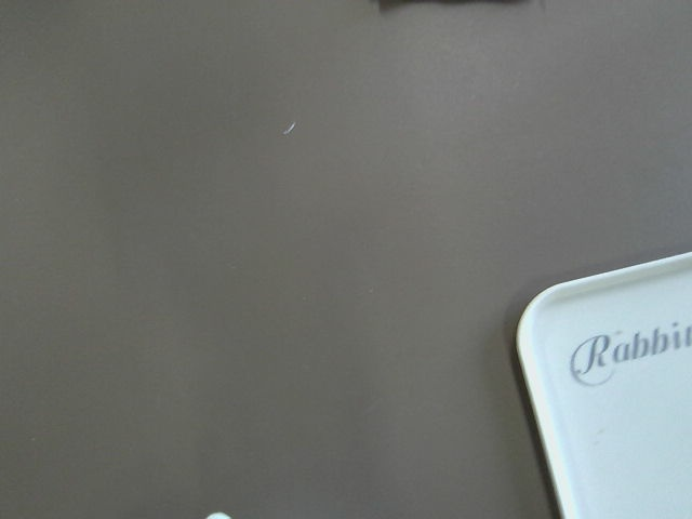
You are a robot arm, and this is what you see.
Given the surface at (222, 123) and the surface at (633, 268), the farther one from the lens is the surface at (222, 123).
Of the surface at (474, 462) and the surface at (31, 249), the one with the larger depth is the surface at (31, 249).
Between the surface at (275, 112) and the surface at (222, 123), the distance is 4 centimetres.
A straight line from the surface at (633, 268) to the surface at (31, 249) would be 40 centimetres long.
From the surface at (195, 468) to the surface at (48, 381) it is 12 centimetres.
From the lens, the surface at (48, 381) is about 34 centimetres away.
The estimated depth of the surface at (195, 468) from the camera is 32 centimetres.
